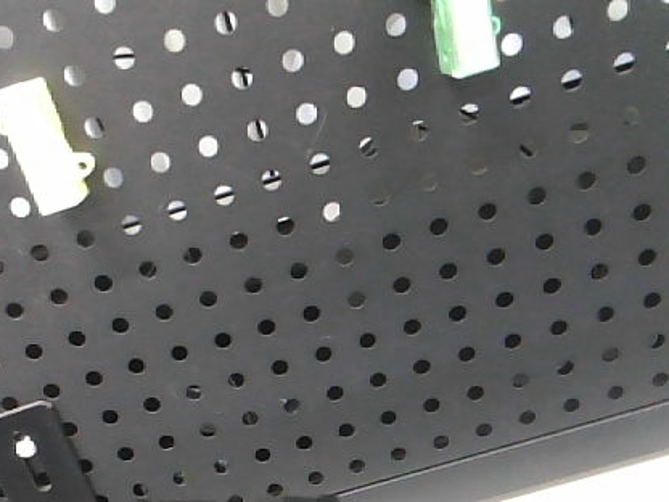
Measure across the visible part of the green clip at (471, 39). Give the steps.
Real size: about 1.9 cm
Endpoints: (435, 39), (497, 39)
Apparent size = 497 - 435 = 62 px
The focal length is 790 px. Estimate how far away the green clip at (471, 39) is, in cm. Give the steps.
Depth = focal length * real size / apparent size = 790 * 1.9 / 62 = 24.2 cm
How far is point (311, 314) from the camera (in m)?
0.277
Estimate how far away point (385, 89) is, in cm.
24.5
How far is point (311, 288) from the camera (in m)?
0.269
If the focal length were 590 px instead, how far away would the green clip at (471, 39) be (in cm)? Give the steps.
Depth = focal length * real size / apparent size = 590 * 1.9 / 62 = 18.1 cm
